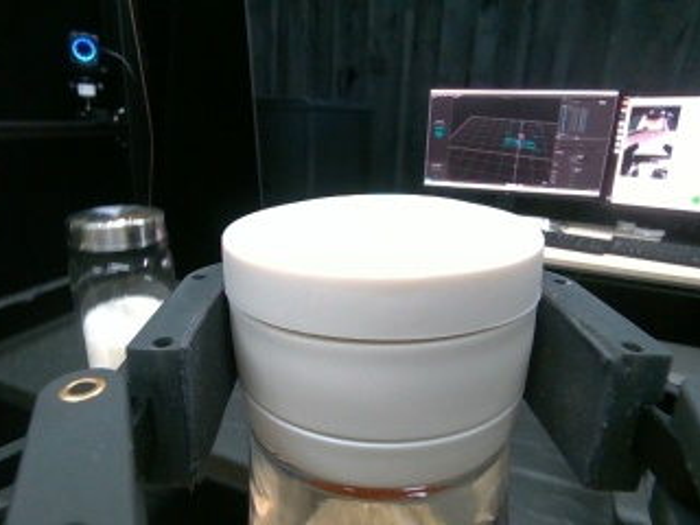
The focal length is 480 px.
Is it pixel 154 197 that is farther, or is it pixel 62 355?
pixel 154 197

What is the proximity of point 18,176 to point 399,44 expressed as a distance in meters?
1.71

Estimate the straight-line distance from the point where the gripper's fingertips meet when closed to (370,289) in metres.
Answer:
0.05

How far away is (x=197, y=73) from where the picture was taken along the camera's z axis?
54.10 inches

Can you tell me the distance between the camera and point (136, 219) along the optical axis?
0.28m

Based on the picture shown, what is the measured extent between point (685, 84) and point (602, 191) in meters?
0.49

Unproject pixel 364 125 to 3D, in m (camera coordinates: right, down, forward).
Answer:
(0.065, -0.644, 2.244)

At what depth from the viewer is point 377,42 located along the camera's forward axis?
2.25 m

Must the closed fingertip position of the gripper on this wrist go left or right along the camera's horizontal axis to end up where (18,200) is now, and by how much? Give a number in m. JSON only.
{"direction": "left", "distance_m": 0.831}

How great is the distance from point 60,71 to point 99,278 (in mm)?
1253

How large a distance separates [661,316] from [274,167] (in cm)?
154.5

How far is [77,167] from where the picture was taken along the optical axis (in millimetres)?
1283

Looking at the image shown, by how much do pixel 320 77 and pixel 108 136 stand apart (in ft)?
4.25

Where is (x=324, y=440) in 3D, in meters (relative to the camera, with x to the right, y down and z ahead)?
(-0.004, 0.028, 0.075)

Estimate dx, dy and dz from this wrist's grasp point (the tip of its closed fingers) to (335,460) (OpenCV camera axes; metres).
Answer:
(-0.007, 0.025, -0.038)

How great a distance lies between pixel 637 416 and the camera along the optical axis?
0.07m

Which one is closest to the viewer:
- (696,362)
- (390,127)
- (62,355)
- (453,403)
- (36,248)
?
(453,403)

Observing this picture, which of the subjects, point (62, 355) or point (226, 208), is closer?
point (62, 355)

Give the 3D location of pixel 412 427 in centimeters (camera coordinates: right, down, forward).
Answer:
(0.9, 2.5, 7.2)

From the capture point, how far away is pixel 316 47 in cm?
234.8

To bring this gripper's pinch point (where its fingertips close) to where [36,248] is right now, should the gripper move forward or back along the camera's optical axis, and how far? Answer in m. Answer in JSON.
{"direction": "forward", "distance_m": 1.097}

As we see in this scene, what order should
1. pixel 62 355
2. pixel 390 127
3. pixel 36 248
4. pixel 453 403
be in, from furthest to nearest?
pixel 390 127
pixel 36 248
pixel 62 355
pixel 453 403

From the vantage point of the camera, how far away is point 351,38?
90.08 inches

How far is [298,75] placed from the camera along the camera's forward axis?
241.0 centimetres

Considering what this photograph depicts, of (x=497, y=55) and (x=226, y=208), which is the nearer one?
(x=226, y=208)

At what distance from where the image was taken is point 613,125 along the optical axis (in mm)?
1783

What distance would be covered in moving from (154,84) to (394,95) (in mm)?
1244
